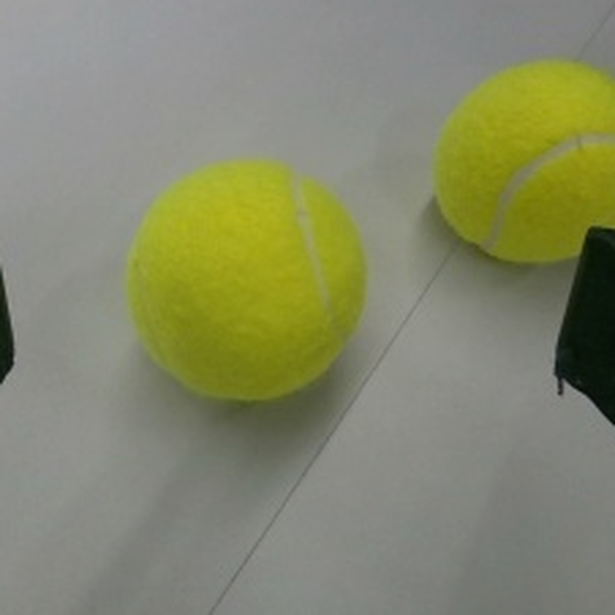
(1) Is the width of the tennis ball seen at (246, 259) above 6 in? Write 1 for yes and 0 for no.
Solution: 0
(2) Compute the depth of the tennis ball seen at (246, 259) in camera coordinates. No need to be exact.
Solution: ~14 cm
